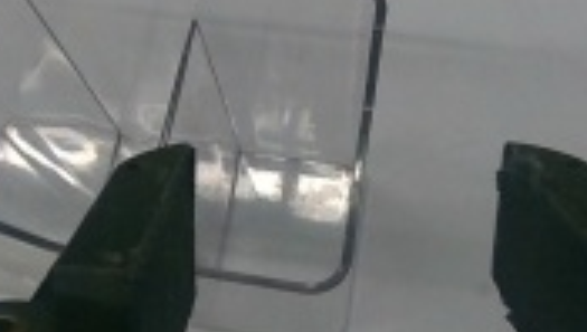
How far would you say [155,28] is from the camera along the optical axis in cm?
17.6

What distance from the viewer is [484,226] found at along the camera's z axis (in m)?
0.230

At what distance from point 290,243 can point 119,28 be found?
0.294ft

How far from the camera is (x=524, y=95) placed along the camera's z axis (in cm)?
24.4

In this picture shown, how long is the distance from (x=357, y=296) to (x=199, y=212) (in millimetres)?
58

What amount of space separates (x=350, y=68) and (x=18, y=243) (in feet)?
0.281

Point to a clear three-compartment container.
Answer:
(62, 115)

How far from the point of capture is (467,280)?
224mm

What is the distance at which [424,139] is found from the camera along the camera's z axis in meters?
0.241

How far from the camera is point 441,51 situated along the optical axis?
0.252 metres

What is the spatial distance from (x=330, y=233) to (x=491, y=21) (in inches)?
3.72

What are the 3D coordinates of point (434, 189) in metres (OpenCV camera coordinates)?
(0.045, 0.008, 0.235)

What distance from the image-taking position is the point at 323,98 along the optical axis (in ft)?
0.646

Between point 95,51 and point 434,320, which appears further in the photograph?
point 434,320

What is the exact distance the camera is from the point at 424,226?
23.1cm

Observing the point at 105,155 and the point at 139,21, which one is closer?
the point at 139,21

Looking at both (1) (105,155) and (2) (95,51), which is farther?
(1) (105,155)

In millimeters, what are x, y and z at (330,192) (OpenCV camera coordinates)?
(12, 9, 237)
